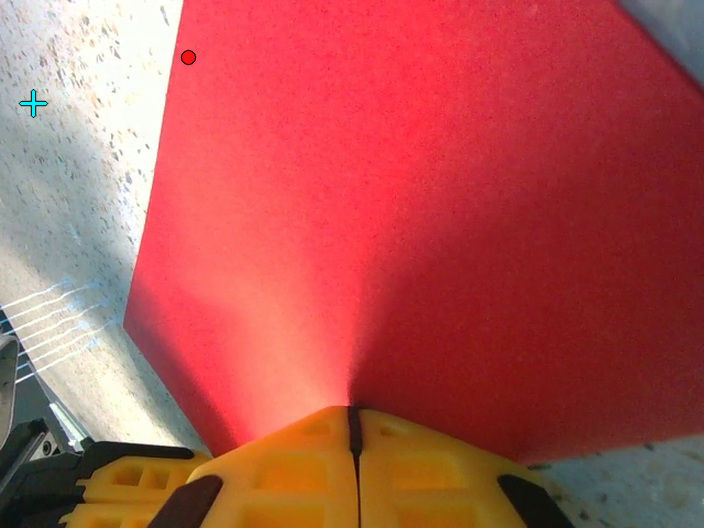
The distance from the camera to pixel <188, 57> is eight centimetres.
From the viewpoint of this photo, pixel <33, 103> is fifteen centimetres away.
